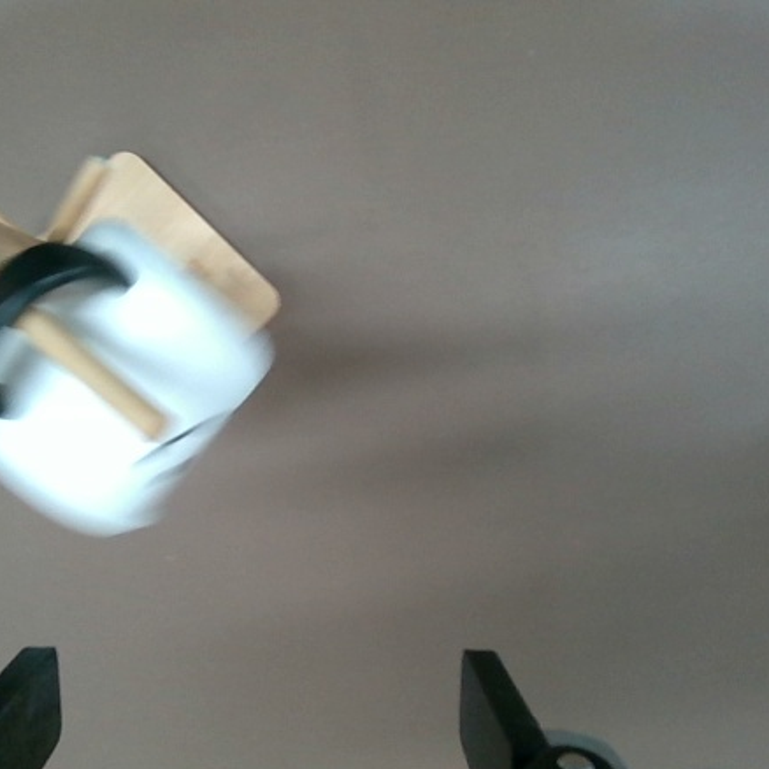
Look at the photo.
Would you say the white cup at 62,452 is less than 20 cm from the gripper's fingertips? Yes.
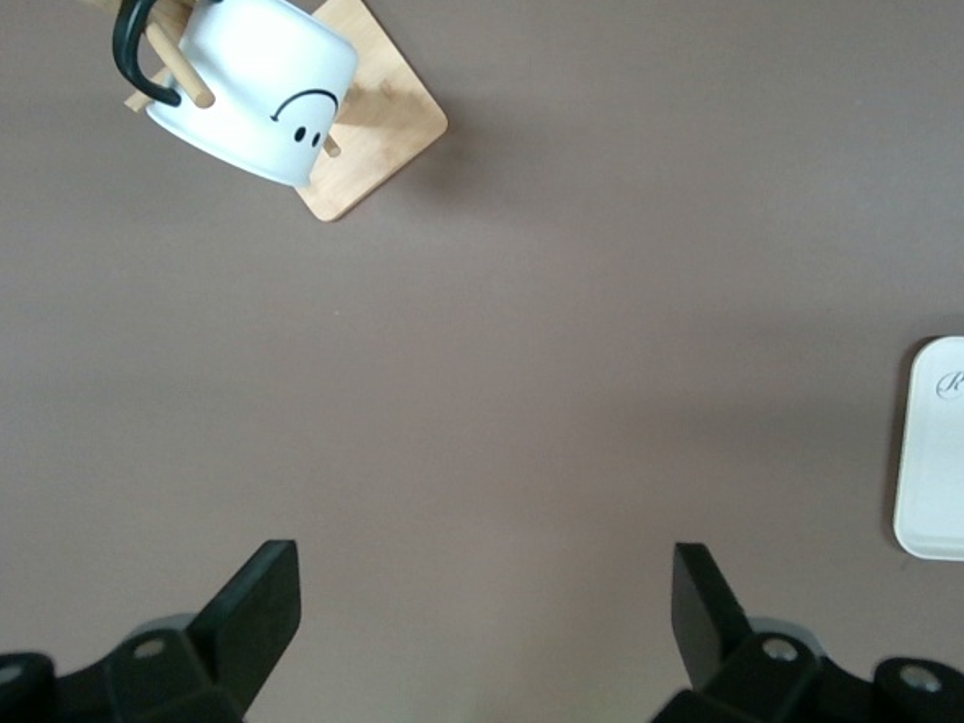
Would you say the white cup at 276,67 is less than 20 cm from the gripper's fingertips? No.
